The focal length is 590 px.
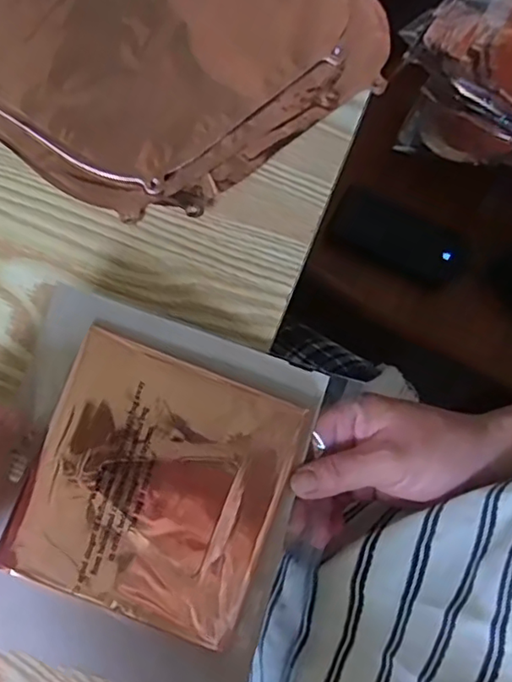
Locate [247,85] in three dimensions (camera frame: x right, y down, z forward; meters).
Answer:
(-0.009, -0.163, 0.402)

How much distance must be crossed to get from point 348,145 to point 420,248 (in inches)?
15.63

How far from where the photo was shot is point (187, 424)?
1.029ft

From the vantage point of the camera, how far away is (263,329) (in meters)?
0.356

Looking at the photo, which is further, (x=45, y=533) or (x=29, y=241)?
(x=29, y=241)

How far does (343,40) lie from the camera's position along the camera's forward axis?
0.428 m

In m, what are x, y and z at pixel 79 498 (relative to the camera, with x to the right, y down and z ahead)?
(-0.093, 0.083, 0.289)

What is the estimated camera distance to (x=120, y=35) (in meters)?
0.400

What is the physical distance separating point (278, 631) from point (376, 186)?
2.075 ft

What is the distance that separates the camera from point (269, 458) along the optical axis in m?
0.324

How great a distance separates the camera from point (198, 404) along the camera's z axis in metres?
0.318

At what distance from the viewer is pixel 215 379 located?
0.325m

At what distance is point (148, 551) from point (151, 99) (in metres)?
0.282

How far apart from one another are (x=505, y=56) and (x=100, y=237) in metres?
0.589

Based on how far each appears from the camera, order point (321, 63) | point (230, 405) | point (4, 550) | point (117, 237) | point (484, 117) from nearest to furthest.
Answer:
point (4, 550)
point (230, 405)
point (117, 237)
point (321, 63)
point (484, 117)

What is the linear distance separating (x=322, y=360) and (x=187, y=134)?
10.52 inches

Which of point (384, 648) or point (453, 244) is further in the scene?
point (453, 244)

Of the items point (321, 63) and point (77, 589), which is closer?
point (77, 589)

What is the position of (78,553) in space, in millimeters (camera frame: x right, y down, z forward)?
(-92, 110, 283)

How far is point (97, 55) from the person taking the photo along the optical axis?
0.393 m

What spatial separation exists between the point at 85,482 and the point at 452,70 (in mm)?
645

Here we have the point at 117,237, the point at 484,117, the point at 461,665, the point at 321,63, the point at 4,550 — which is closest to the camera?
the point at 461,665

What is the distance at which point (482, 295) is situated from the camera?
77.6cm
